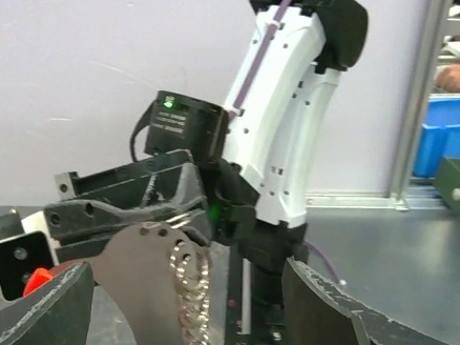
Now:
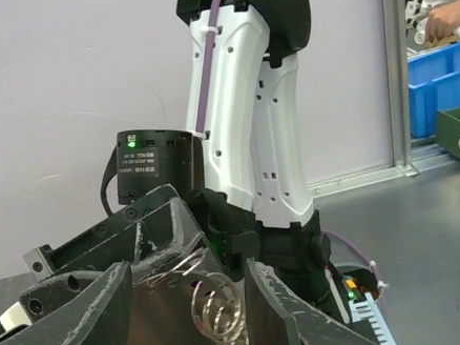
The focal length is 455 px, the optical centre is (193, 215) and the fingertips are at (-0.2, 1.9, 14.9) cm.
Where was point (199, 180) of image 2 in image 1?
[218, 150]
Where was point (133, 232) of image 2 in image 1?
[147, 182]
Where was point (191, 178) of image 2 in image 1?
[211, 147]
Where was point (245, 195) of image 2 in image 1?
[256, 174]
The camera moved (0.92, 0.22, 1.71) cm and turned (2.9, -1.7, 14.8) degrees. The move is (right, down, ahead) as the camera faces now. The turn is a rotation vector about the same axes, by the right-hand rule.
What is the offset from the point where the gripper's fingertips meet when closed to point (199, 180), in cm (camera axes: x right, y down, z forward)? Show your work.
In image 1: (218, 150)
Lens distortion: too large to triangulate
Depth by eye: about 35.8 cm
Right of the camera = (x - centre x) * depth / focal length = (199 - 193) * 35.8 / 455 = 0.5 cm
Down from the camera = (y - centre y) * depth / focal length = (180 - 215) * 35.8 / 455 = -2.8 cm
Offset = (right, down, depth) - fingertips = (0.5, -2.8, 35.8) - (-0.2, 1.9, 14.9) = (0.7, -4.7, 20.9) cm
Would the fingertips close on that exact spot? no
